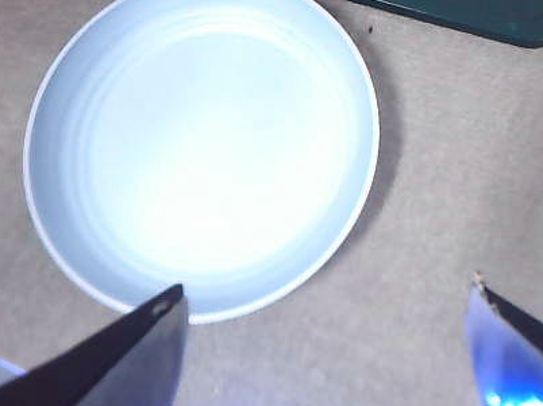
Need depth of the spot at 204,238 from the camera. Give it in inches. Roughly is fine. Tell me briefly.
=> The camera sees the spot at 204,238 at a depth of 14 inches.
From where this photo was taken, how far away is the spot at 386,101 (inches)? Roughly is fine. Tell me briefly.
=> In this image, the depth of the spot at 386,101 is roughly 13 inches.
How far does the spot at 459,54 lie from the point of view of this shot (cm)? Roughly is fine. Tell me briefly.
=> The spot at 459,54 lies at roughly 34 centimeters from the camera.
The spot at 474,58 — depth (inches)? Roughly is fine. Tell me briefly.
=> Along the camera's viewing axis, the spot at 474,58 is 13 inches out.
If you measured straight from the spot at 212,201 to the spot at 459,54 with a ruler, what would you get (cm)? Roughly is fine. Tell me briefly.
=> The distance separating the spot at 212,201 and the spot at 459,54 is roughly 16 centimeters.
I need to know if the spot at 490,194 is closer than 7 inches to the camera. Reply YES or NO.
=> NO
